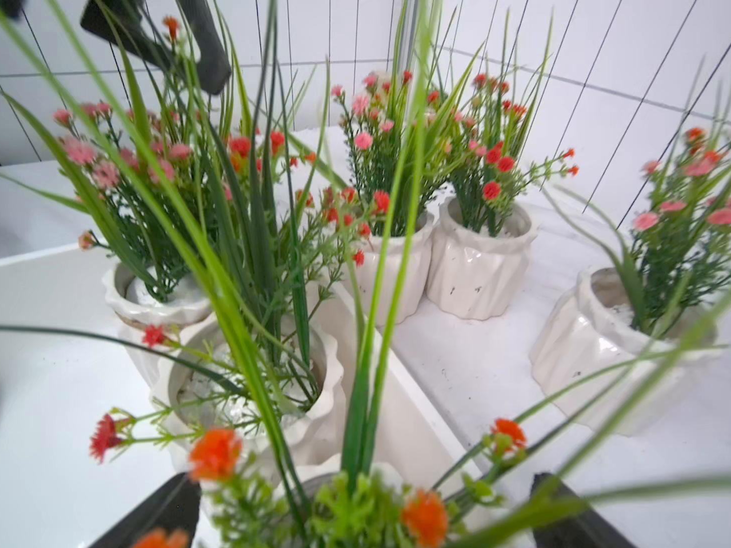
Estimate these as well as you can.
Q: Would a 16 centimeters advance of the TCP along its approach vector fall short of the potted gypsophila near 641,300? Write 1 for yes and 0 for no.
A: 0
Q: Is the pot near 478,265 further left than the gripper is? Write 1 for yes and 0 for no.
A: 0
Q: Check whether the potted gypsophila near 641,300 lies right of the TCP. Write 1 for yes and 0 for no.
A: 1
